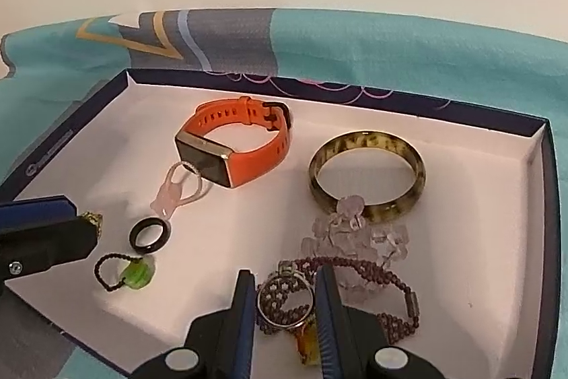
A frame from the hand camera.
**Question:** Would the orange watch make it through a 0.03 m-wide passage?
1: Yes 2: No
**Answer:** 2

